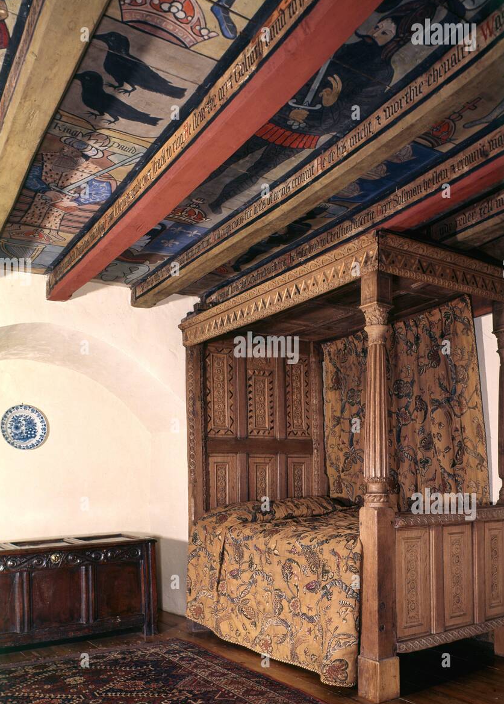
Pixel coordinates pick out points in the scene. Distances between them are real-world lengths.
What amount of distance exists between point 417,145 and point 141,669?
381 cm

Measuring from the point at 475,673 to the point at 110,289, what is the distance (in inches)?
172

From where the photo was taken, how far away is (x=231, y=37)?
2735 millimetres

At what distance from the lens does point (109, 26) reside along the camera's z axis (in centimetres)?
269

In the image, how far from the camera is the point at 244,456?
6384mm

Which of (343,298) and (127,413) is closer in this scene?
(343,298)

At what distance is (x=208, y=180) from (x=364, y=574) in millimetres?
2556

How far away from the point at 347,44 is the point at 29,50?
1.27m

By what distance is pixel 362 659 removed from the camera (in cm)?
382

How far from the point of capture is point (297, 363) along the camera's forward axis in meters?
6.75

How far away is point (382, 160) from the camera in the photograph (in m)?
3.44

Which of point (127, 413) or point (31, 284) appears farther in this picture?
point (127, 413)

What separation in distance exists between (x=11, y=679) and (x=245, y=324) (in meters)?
3.09

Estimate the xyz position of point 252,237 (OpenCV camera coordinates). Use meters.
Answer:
(0.00, -0.79, 4.61)

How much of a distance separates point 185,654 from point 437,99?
4.14m

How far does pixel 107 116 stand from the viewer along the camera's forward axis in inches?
133

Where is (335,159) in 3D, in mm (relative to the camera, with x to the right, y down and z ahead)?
(445, -1019, 3533)

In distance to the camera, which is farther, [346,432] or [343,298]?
[346,432]

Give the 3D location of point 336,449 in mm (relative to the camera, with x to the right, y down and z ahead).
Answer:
(828, 949, 6391)

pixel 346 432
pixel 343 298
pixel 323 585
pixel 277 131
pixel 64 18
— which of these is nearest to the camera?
pixel 64 18

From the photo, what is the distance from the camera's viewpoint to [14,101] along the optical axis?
9.80 feet

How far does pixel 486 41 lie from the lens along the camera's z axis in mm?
2605

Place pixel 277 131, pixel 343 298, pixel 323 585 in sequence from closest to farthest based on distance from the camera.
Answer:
pixel 277 131 → pixel 323 585 → pixel 343 298
